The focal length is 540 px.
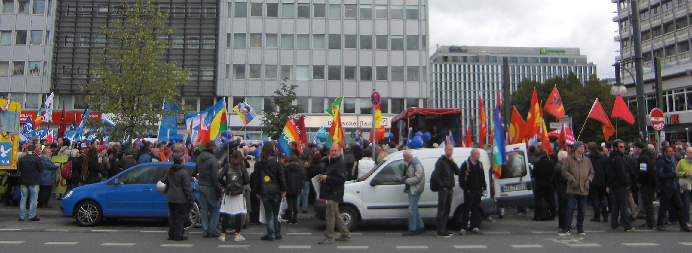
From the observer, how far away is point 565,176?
383 inches

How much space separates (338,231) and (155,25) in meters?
13.5

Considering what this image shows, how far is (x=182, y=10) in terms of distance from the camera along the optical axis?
146 feet

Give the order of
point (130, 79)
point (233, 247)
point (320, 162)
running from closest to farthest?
point (233, 247) → point (320, 162) → point (130, 79)

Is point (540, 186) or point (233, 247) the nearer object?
point (233, 247)

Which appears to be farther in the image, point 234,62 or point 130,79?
point 234,62

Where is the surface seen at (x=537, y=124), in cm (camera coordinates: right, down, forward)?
(570, -7, 1596)

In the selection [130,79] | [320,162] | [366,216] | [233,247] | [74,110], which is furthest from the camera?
[74,110]

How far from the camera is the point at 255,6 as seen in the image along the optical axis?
4538 centimetres

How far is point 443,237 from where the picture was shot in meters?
9.82

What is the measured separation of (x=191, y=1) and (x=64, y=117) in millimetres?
24023

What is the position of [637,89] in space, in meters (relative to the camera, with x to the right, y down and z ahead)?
(8.14, -1.03, 14.96)

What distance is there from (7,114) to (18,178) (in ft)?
7.80

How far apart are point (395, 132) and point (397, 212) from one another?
539 inches

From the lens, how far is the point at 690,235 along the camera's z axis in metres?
9.85

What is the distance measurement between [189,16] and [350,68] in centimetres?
1408

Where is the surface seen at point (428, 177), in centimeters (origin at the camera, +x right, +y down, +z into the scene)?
(160, 99, 1041)

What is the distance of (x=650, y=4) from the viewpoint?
58438mm

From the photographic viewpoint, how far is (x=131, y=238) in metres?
9.48

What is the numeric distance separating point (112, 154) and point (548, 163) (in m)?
11.4

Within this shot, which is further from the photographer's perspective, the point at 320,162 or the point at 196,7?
the point at 196,7

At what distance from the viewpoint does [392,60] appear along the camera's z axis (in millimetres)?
45188

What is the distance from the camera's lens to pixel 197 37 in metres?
44.6
